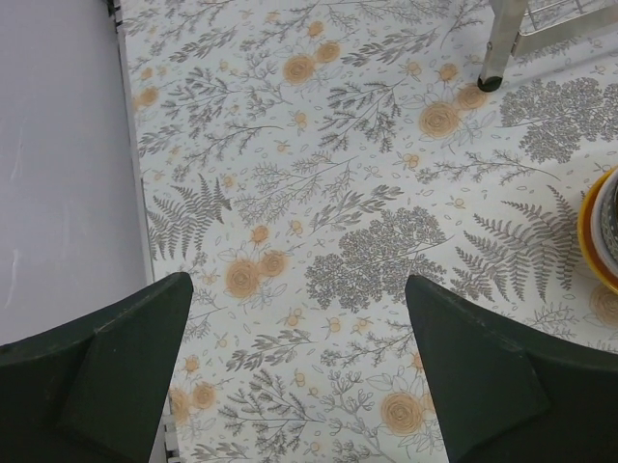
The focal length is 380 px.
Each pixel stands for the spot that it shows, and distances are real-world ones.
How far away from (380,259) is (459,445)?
0.302m

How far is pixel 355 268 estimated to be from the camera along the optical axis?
0.404 metres

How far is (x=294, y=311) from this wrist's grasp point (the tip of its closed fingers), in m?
0.276

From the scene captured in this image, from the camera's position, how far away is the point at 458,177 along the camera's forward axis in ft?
1.270

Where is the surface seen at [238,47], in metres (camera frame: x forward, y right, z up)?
(0.499, -0.084, 0.249)

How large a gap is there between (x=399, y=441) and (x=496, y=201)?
0.254 meters

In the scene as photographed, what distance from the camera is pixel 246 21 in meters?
0.502

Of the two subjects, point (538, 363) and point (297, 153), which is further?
point (297, 153)

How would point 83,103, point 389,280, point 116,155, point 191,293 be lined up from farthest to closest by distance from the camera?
1. point 116,155
2. point 83,103
3. point 389,280
4. point 191,293

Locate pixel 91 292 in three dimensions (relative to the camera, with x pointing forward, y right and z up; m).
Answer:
(0.435, -0.243, -0.067)

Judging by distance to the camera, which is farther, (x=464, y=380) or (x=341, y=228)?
(x=341, y=228)

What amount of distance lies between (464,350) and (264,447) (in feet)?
1.226

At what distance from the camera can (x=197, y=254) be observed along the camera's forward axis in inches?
18.37

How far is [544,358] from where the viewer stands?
0.218 feet

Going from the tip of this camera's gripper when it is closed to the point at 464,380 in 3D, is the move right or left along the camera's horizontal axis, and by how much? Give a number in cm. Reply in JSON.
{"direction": "right", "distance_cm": 4.3}

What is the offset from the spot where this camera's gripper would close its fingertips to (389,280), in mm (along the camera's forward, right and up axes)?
(242, 92, -29)

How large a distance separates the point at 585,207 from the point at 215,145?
0.397 meters

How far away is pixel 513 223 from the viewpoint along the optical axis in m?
0.364

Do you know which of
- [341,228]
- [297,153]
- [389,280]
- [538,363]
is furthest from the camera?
[297,153]

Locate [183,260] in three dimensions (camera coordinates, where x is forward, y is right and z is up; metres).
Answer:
(0.471, -0.146, -0.032)

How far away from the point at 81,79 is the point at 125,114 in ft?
0.257

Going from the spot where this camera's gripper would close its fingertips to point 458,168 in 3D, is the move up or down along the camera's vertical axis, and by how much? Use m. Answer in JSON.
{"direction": "up", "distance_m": 0.087}

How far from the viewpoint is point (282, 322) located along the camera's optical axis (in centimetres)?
41.9

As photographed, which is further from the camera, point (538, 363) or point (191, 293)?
point (191, 293)

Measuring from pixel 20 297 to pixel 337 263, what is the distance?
1.028ft

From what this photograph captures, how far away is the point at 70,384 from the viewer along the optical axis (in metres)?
0.074

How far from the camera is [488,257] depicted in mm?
366
